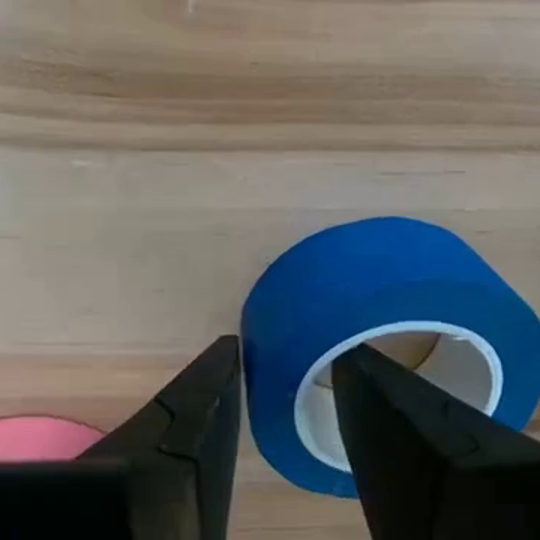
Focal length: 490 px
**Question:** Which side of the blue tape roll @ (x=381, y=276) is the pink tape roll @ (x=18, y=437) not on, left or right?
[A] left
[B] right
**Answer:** B

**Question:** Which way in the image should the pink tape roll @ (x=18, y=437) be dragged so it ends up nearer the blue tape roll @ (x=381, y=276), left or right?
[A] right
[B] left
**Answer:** A

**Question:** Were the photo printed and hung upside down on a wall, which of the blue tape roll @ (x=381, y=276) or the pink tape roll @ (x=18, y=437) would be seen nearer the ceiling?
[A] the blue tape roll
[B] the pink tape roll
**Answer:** B

